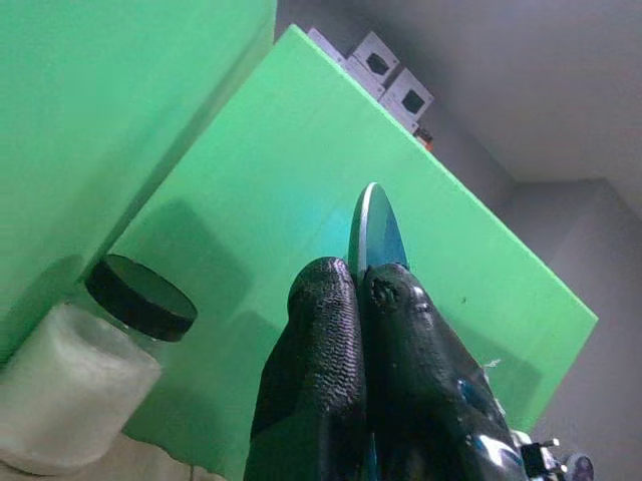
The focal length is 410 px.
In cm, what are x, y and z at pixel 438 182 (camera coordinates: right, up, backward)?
(14.8, 7.3, -52.9)

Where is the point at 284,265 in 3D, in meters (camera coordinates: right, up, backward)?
(-0.047, -0.030, -0.484)

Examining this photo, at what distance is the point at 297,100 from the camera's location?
18.22 inches

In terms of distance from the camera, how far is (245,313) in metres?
0.477

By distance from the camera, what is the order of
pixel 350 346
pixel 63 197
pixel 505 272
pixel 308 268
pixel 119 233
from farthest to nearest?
pixel 505 272
pixel 119 233
pixel 63 197
pixel 308 268
pixel 350 346

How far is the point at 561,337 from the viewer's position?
0.642m

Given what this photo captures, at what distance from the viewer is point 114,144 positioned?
0.995 ft

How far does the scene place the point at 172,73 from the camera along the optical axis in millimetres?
317

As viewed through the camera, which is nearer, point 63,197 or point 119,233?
point 63,197

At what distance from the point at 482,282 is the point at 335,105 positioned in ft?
1.032

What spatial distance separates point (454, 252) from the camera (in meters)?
0.552

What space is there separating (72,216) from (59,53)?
0.166 metres

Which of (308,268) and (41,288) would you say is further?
(41,288)

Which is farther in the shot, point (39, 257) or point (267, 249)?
point (267, 249)

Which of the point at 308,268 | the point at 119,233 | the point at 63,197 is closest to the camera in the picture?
the point at 308,268

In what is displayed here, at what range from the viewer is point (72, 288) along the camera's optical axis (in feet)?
1.359

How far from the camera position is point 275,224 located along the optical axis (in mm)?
475

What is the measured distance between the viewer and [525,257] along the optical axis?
0.587 meters

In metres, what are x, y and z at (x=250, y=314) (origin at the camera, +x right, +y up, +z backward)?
(-0.086, -0.087, -0.479)

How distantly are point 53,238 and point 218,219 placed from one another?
174 millimetres

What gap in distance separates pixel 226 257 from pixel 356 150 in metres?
0.197

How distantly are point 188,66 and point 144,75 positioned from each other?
0.232ft

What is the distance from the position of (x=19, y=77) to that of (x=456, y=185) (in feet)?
1.560
